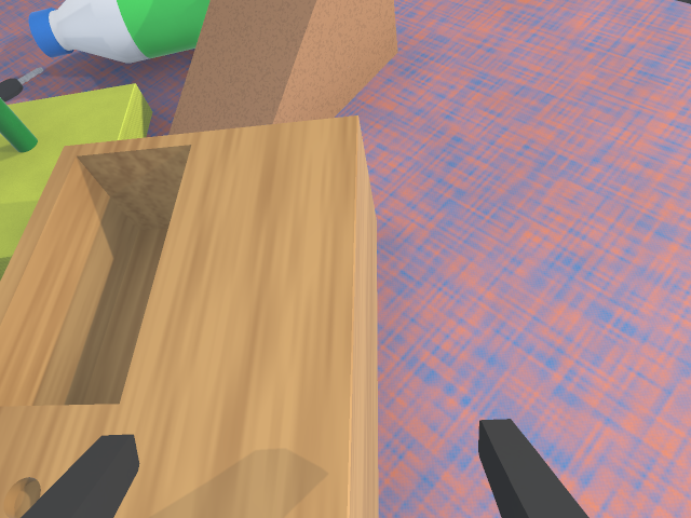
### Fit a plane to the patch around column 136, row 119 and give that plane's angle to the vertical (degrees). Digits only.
0

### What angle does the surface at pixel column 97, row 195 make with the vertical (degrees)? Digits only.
0

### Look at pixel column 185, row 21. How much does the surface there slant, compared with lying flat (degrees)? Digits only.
86

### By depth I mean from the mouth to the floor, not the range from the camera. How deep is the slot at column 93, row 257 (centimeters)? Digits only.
5.3

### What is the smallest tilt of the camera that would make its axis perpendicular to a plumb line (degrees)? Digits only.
55

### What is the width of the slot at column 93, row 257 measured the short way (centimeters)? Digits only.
5.1

